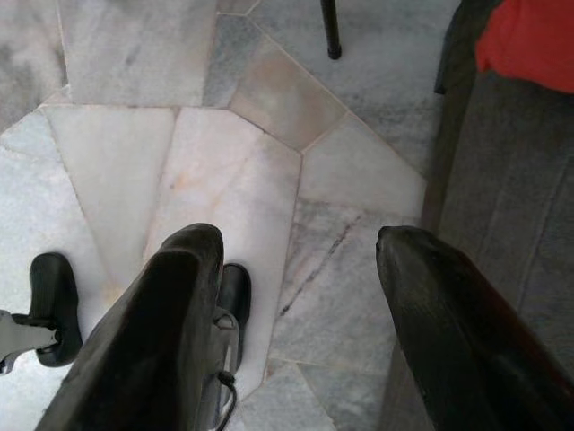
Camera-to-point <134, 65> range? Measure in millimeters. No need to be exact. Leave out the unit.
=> 648
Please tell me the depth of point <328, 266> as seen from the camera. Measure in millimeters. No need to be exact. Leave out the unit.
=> 650
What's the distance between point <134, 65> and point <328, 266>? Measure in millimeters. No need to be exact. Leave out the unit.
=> 505
